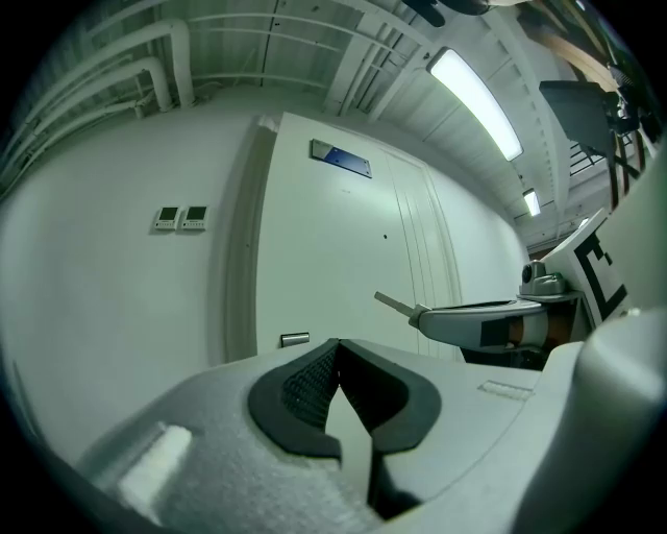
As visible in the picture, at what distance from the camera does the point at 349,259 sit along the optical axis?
0.483m

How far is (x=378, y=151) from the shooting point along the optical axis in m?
0.717

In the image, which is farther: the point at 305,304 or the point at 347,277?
the point at 347,277

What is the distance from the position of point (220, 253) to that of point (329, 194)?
39.4 centimetres

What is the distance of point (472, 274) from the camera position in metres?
0.870

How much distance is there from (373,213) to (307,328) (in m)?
0.464

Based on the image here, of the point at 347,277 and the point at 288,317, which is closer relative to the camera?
the point at 288,317

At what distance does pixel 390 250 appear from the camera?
1.887 feet

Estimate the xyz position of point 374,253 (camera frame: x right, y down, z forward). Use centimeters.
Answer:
(14.3, -3.4, 53.4)

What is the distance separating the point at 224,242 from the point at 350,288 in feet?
1.336

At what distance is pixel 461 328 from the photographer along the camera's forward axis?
0.310 ft

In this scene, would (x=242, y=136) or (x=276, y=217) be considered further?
(x=242, y=136)

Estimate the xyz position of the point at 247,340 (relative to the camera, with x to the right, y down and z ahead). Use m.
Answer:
(-0.239, 0.215, 0.380)

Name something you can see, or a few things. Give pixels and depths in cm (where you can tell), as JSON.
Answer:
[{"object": "blue sign", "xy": [342, 159], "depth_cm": 57.0}, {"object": "key", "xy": [394, 304]}, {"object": "lock", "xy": [294, 339], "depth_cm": 35.3}]

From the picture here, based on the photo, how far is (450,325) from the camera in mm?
102

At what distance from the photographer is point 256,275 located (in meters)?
0.354

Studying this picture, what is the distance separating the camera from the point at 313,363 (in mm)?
75

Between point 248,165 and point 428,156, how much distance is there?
134.0 cm
